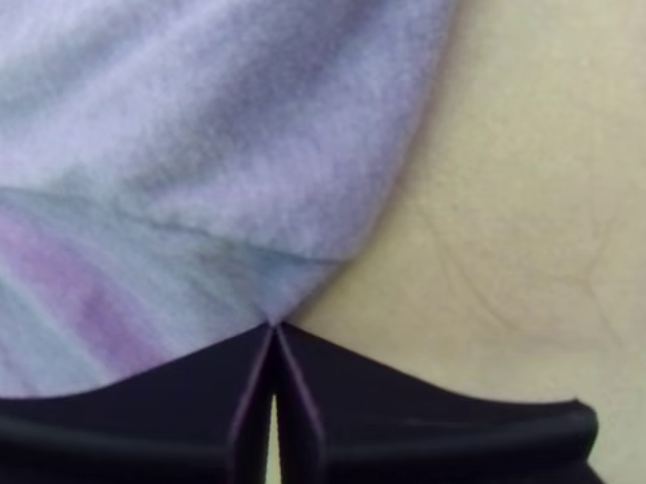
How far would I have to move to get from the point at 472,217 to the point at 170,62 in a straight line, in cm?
7 centimetres
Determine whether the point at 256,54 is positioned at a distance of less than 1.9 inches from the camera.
No
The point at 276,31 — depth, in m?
0.08 metres
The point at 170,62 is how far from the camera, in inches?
3 inches
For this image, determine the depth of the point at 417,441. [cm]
4 centimetres
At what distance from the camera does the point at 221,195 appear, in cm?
10 centimetres
